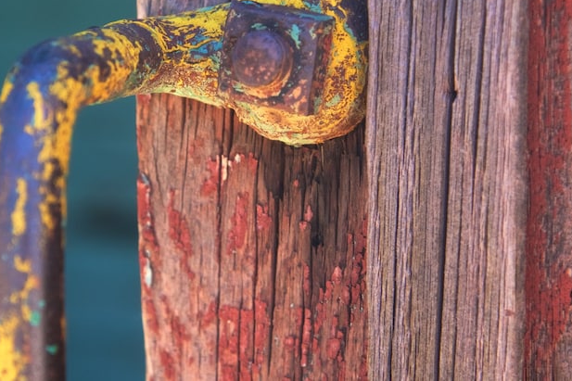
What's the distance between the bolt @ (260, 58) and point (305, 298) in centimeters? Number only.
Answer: 9.1
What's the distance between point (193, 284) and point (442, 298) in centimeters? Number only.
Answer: 9.4
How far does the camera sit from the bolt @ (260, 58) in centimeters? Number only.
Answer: 32.3
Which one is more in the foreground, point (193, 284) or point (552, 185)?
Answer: point (552, 185)
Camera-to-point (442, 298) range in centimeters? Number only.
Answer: 32.7
